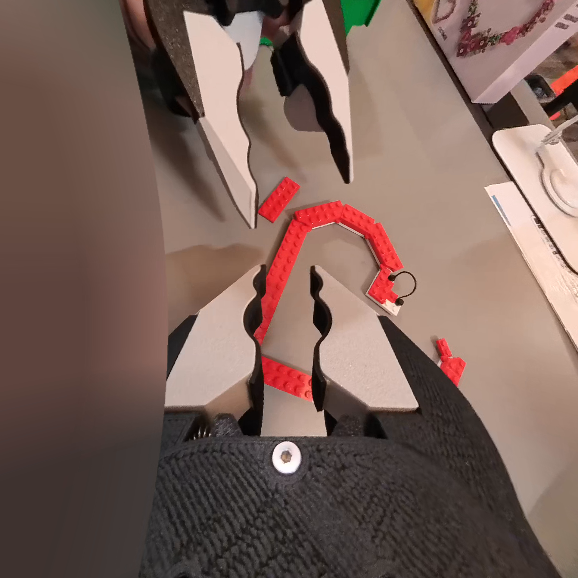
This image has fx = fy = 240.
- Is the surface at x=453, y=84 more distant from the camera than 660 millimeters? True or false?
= false
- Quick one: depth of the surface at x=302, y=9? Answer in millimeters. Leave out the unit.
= 135
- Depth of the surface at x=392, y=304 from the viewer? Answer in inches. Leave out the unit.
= 8.4
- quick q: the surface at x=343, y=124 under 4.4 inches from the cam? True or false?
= false
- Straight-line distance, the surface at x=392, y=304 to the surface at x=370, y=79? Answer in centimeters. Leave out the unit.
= 28.7
